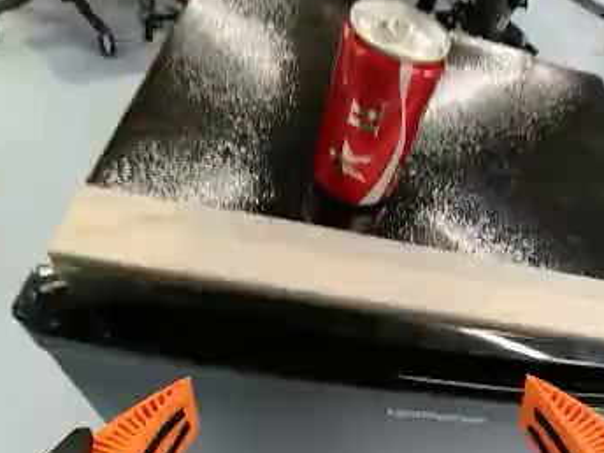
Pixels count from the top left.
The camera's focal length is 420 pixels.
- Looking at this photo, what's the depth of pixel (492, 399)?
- Approx. 22.7 cm
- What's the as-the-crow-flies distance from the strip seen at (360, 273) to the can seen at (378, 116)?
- Approx. 8.7 cm
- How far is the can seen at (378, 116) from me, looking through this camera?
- Approx. 23.9 cm
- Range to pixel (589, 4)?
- Approx. 357.5 cm
